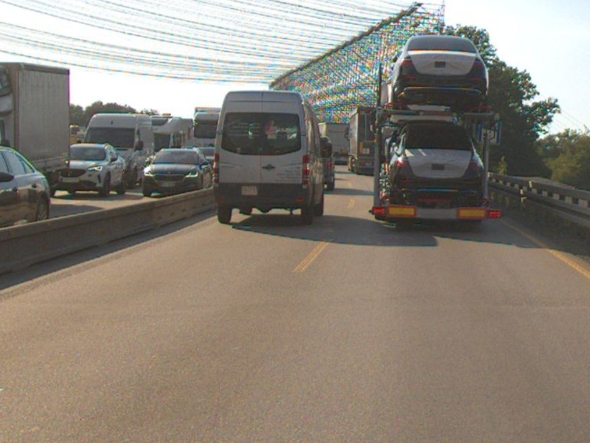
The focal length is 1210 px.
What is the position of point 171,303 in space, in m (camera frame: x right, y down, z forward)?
(-1.20, 0.76, 12.23)

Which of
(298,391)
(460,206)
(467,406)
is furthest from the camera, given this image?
(460,206)

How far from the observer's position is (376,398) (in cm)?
755

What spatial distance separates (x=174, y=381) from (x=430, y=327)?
3.01 metres

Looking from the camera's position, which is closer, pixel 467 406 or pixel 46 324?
pixel 467 406

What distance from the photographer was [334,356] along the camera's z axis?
29.7 ft

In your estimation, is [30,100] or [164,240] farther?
[30,100]

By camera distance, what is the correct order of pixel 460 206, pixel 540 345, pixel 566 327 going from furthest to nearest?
1. pixel 460 206
2. pixel 566 327
3. pixel 540 345

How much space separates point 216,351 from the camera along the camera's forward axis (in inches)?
368

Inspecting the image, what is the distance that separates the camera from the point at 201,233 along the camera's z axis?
22660 mm

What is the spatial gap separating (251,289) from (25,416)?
21.0 feet

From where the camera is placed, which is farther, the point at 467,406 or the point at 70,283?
the point at 70,283

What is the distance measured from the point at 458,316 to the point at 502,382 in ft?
10.2

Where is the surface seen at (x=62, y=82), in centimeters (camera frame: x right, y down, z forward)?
(-610, -352, 3300)

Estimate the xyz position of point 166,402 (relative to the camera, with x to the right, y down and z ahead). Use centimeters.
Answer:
(-75, 102, 748)

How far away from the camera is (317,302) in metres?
12.2

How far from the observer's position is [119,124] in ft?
149

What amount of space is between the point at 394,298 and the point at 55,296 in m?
3.46

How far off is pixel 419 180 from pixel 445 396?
1559 centimetres

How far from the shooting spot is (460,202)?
80.8 ft

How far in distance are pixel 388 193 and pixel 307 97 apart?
2.65 metres

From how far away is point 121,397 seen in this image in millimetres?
7733

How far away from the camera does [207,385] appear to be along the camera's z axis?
26.1ft
